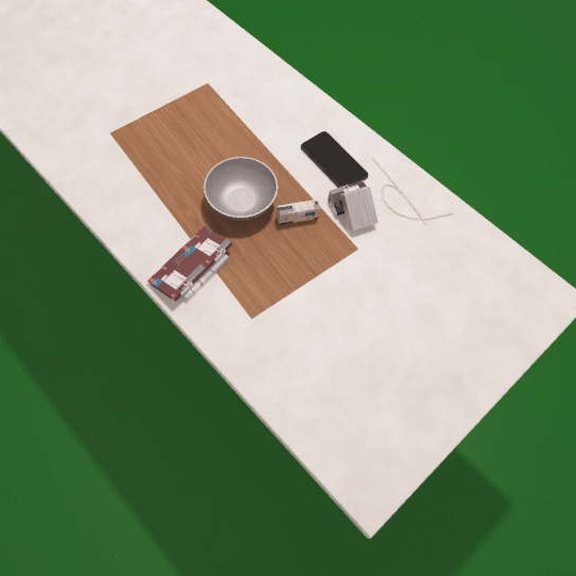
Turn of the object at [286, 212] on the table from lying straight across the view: 13°
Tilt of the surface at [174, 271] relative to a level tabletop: 15°
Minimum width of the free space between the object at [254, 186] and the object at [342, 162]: 5 inches
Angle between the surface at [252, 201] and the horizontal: 2°
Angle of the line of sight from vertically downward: 26°
